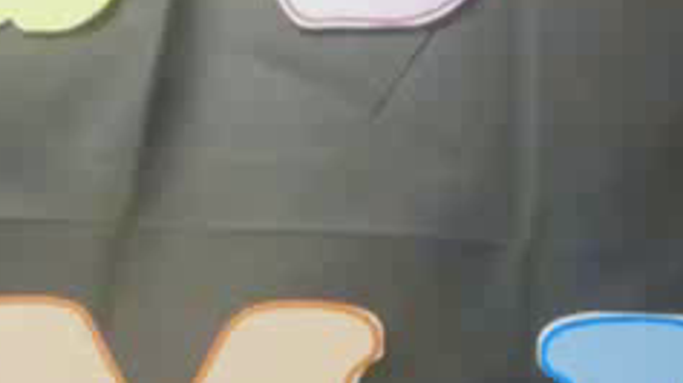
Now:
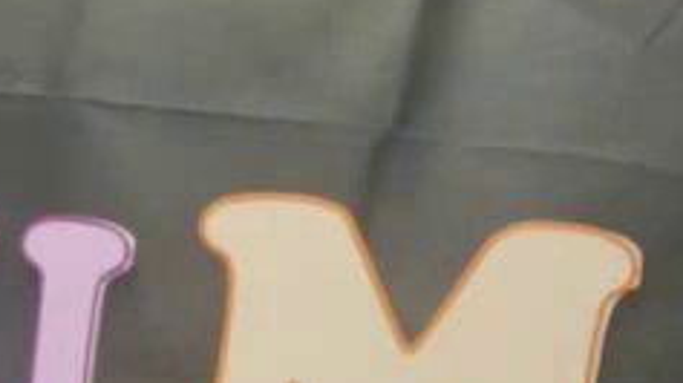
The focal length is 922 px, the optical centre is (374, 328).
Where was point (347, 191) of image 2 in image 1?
[85, 287]
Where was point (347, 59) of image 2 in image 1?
[81, 150]
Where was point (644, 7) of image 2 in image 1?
[374, 70]
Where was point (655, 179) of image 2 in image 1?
[393, 245]
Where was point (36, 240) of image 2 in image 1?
out of view
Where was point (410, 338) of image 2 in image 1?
out of view
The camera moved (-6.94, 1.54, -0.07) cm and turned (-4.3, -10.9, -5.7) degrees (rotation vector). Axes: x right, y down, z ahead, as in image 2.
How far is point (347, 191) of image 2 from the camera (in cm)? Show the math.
Same point in image 1: (85, 287)
Lens distortion: too large to triangulate
Depth by eye ≈ 79.1 cm
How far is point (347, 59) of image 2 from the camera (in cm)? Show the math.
Same point in image 1: (81, 150)
Lens distortion: too large to triangulate
Depth by eye ≈ 80.3 cm
